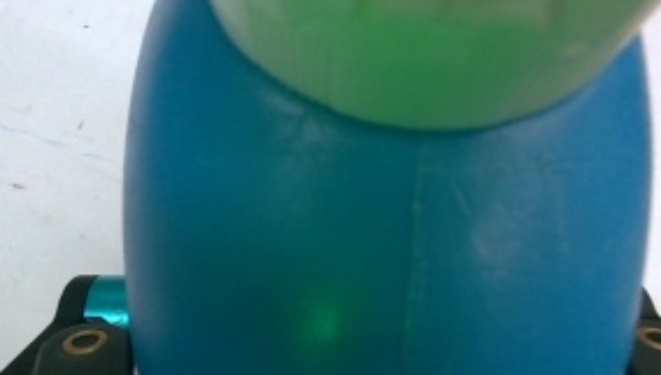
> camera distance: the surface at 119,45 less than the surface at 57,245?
No
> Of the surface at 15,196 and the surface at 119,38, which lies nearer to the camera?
The surface at 15,196
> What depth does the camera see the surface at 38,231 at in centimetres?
20.7cm
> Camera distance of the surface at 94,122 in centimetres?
23.3cm
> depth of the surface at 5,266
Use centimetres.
19.9cm
